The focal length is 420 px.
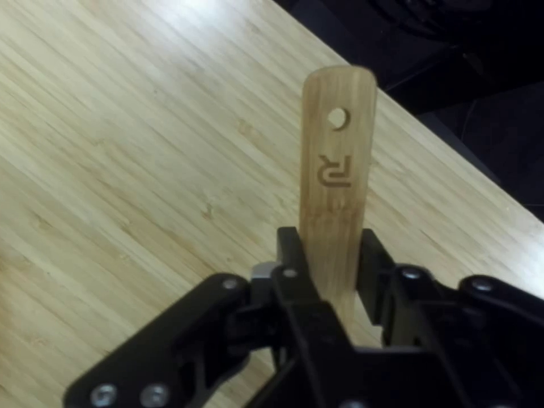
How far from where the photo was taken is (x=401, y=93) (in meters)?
0.90

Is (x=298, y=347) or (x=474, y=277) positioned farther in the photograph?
(x=474, y=277)

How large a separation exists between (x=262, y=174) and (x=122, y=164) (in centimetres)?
7.7

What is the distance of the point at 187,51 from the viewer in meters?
0.22

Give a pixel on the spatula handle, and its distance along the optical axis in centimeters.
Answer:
(336,164), 14.7 centimeters

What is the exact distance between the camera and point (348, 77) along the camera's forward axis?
0.14 metres

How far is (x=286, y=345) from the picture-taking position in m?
0.10

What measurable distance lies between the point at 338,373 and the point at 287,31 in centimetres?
18.6

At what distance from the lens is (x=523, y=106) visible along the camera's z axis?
113.8cm

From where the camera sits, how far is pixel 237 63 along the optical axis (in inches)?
8.69

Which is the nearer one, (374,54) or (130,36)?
(130,36)

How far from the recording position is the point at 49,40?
21.8cm

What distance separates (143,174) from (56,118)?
5.6 centimetres

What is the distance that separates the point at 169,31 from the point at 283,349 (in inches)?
7.09

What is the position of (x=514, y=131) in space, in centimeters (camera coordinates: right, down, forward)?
(64.7, -19.4, 114.4)

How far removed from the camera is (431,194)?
9.05 inches

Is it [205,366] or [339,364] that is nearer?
[339,364]

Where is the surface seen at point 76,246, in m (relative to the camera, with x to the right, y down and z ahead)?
(-0.110, 0.024, 0.229)
